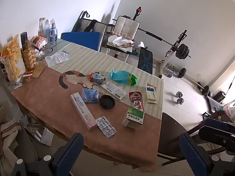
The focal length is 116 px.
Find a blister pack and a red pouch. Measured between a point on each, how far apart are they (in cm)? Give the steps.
Blister pack: pixel (106, 126), depth ≈ 55.6 cm
Red pouch: pixel (135, 97), depth ≈ 72.8 cm
Offset in the image plane ≈ 21.1 cm
Depth offset = 72.8 - 55.6 = 17.2 cm
Distance = √(offset in the image plane² + depth offset²) = √(21.1² + 17.2²) = 27.2 cm
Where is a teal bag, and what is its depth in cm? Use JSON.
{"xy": [123, 77], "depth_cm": 77.9}
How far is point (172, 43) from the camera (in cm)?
230.3
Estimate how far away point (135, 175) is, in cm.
105.6
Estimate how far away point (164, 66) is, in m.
2.514
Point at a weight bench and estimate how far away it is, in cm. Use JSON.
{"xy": [175, 51], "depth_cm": 219.2}
